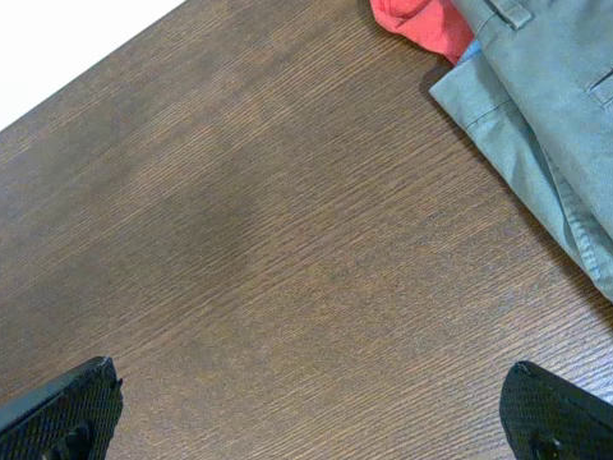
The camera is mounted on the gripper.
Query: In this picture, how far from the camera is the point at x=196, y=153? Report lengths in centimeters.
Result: 32.3 cm
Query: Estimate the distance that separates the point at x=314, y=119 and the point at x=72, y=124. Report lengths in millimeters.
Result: 215 mm
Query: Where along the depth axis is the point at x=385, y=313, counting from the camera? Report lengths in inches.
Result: 10.5 in
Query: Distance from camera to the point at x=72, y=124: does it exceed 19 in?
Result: No
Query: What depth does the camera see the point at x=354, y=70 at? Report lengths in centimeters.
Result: 30.5 cm
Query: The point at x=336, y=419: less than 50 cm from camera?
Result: Yes
